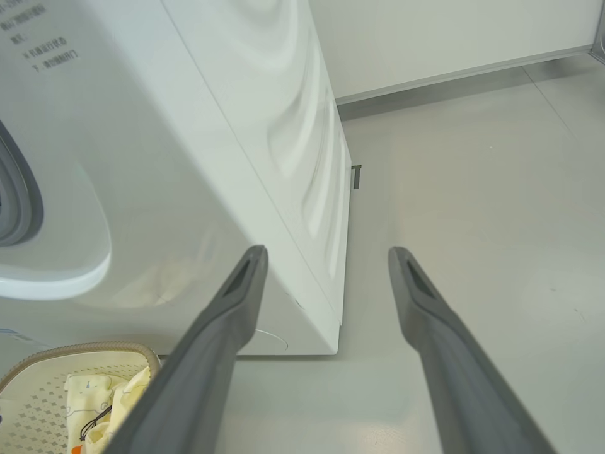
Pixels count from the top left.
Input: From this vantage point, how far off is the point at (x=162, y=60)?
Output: 6.2 in or so.
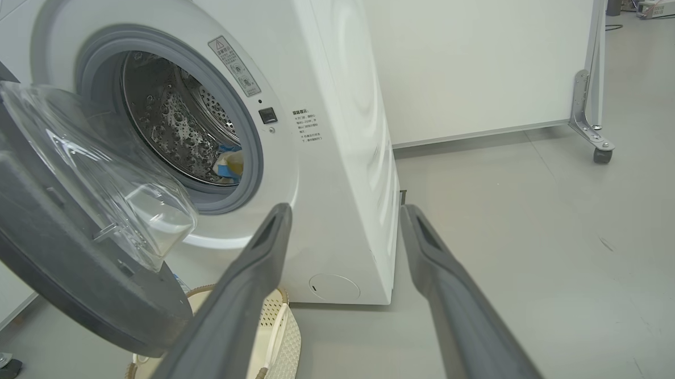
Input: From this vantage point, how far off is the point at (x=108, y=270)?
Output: 8.3 in or so.
